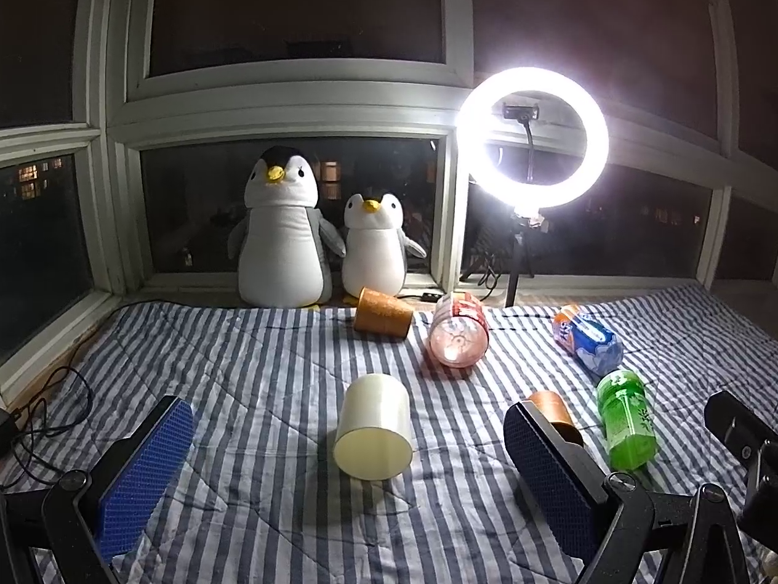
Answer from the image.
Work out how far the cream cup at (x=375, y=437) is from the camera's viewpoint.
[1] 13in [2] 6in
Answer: 1
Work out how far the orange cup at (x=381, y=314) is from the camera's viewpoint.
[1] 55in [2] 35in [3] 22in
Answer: 3
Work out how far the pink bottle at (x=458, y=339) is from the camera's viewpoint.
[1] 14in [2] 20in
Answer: 2
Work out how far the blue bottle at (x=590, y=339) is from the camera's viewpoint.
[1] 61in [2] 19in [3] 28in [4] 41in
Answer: 2
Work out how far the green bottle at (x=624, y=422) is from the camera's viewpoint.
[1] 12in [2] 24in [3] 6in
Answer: 1
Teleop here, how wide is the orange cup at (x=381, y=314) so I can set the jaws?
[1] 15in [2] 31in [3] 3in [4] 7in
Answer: 3
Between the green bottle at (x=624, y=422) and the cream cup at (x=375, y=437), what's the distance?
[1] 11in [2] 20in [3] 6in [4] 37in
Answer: 1
